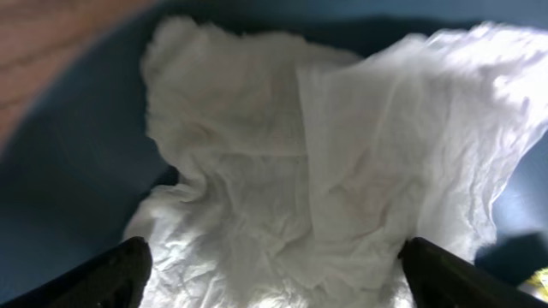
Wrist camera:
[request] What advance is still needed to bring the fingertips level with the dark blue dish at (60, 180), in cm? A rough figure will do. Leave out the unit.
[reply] 3
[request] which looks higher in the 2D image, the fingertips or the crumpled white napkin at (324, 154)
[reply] The crumpled white napkin at (324, 154).
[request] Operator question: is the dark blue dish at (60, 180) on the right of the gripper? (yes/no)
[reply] No.
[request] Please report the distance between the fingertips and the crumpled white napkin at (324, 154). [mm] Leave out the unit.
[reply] 38
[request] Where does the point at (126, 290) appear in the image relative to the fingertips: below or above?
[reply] Below.
